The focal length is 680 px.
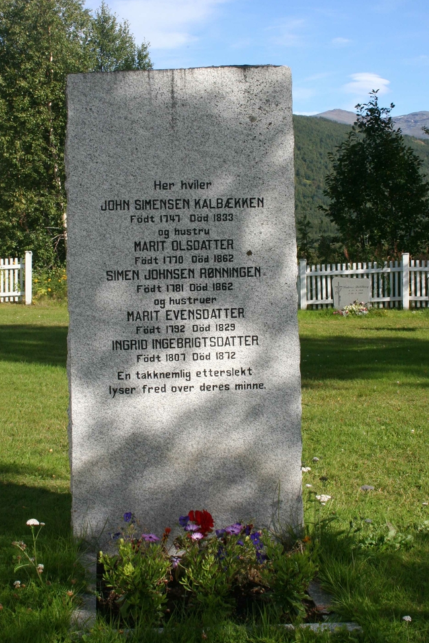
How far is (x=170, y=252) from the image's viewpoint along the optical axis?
12.2ft

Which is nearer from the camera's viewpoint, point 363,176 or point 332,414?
point 332,414

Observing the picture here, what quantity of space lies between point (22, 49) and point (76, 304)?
95.2ft

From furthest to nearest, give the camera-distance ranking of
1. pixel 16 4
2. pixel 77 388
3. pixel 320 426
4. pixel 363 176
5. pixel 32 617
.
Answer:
pixel 16 4
pixel 363 176
pixel 320 426
pixel 77 388
pixel 32 617

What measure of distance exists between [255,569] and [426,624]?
2.56 feet

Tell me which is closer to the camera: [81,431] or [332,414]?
[81,431]

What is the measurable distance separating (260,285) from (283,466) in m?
0.99

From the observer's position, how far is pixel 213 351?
371cm

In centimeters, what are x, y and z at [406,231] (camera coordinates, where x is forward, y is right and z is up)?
(2244, 630, 295)

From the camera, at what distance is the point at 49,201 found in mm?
27615

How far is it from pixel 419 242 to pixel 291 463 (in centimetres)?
1995

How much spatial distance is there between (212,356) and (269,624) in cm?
135

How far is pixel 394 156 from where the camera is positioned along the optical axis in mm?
22355

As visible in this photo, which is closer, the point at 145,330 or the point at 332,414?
the point at 145,330

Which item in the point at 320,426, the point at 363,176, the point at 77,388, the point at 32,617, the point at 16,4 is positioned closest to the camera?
the point at 32,617

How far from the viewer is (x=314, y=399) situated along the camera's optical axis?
750 centimetres

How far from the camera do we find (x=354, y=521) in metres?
4.06

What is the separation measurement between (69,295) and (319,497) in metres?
2.07

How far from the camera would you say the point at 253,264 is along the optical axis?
3.72 metres

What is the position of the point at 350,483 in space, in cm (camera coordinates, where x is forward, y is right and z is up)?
(494, 96, -115)

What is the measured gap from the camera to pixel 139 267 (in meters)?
3.69

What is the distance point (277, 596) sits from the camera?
3092 millimetres

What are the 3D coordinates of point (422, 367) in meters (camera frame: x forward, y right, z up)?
(9.38, 2.82, -0.62)
